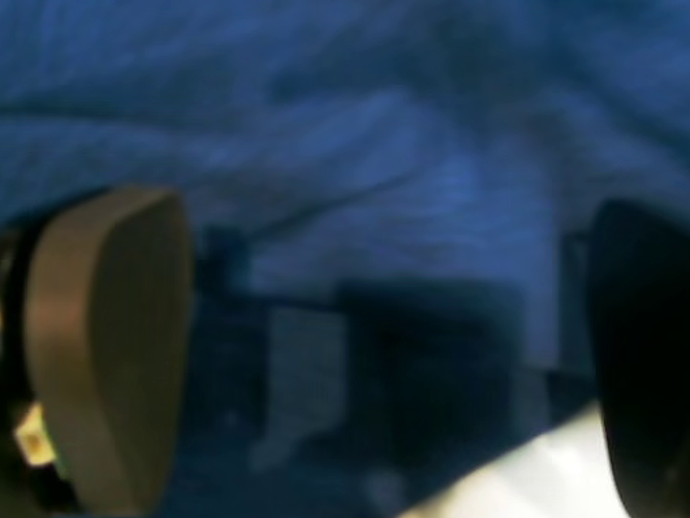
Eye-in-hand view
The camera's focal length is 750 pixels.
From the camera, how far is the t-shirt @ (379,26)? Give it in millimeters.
roughly 173 millimeters
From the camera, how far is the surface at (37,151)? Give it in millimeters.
roughly 185 millimeters
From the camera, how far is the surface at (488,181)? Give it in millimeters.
roughly 168 millimeters
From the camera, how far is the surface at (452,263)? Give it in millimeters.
roughly 167 millimeters
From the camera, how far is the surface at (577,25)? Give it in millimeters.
roughly 163 millimeters
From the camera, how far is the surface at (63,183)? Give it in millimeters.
roughly 184 millimeters
